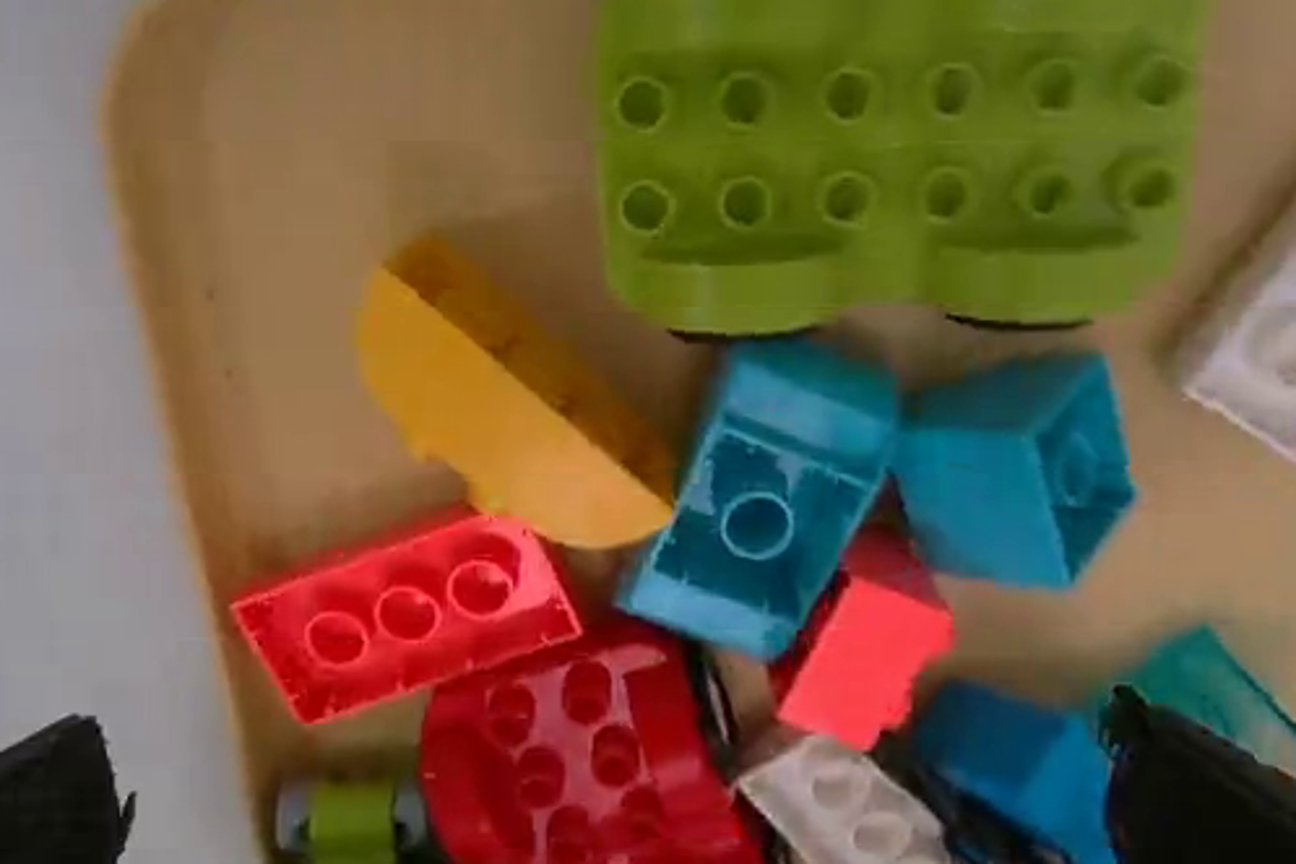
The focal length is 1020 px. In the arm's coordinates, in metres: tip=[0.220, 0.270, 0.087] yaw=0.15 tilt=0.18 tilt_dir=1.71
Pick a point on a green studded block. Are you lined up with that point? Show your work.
Green studded block: at (961, 136)
Spot straight below the gripper: (613, 475)
Error right in the picture ≈ 0.056 m
Error up in the picture ≈ 0.056 m
Picture right, in the arm's axes = (cos(yaw), sin(yaw)) = (cos(0.15), sin(0.15)) = (0.989, 0.149)
Picture up, in the arm's axes = (-sin(yaw), cos(yaw)) = (-0.149, 0.989)
Move = error right × picture right + error up × picture up = 0.056 × (0.989, 0.149) + 0.056 × (-0.149, 0.989) = (0.047, 0.064) m
Target = tip + move = (0.220, 0.270) + (0.047, 0.064) = (0.267, 0.334) m
Length of the move = √(0.047² + 0.064²) = 0.079 m
Lined up (within 0.02 m)? 0.079 ≥ 0.02, so no
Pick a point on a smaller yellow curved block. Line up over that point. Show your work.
Smaller yellow curved block: at (487, 391)
Spot straight below the gripper: (613, 475)
Error right in the picture ≈ -0.021 m
Error up in the picture ≈ 0.015 m
Picture right, in the arm's axes = (cos(yaw), sin(yaw)) = (cos(0.15), sin(0.15)) = (0.989, 0.149)
Picture up, in the arm's axes = (-sin(yaw), cos(yaw)) = (-0.149, 0.989)
Move = error right × picture right + error up × picture up = -0.021 × (0.989, 0.149) + 0.015 × (-0.149, 0.989) = (-0.023, 0.012) m
Target = tip + move = (0.220, 0.270) + (-0.023, 0.012) = (0.197, 0.282) m
Length of the move = √((-0.023)² + 0.012²) = 0.026 m
Lined up already (within 0.02 m)? 0.026 ≥ 0.02, so no
